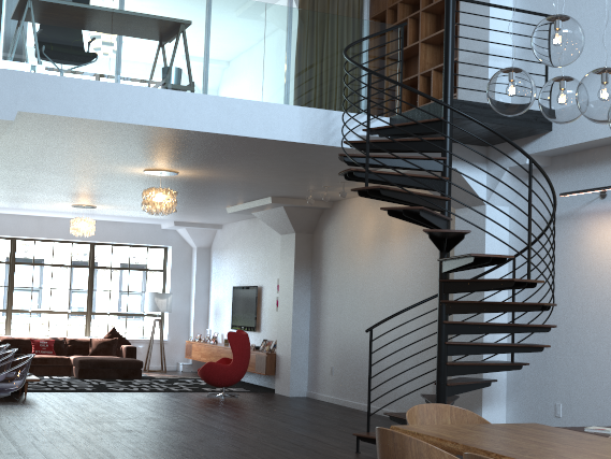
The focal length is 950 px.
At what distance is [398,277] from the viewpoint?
12456mm

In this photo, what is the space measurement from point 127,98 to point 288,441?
385cm

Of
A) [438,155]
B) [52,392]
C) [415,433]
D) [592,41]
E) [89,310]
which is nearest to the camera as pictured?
[415,433]

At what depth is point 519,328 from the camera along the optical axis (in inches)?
333

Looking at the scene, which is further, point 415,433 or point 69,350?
point 69,350

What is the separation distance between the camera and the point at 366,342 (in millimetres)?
13163

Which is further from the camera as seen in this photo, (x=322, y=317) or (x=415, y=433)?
(x=322, y=317)

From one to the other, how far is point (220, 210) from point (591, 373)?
8587 millimetres

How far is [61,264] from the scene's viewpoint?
1924 cm

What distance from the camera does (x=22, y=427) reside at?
1013 centimetres

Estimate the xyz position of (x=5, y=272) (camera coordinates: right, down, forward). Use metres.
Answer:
(-5.92, 0.85, 18.77)

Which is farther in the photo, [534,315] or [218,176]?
[218,176]

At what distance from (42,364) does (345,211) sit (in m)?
6.60

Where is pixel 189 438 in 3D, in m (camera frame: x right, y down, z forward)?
(-1.19, 2.14, 9.79)

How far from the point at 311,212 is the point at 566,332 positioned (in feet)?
19.9

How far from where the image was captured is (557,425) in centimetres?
937

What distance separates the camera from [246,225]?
17918 millimetres

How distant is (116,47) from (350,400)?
6.70 metres

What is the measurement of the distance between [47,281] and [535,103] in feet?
39.5

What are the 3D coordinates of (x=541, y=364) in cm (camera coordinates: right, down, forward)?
(239, 137, 965)

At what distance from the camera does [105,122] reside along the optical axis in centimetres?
866

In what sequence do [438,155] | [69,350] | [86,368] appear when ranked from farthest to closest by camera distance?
1. [69,350]
2. [86,368]
3. [438,155]

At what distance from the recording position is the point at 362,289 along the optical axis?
13388 millimetres
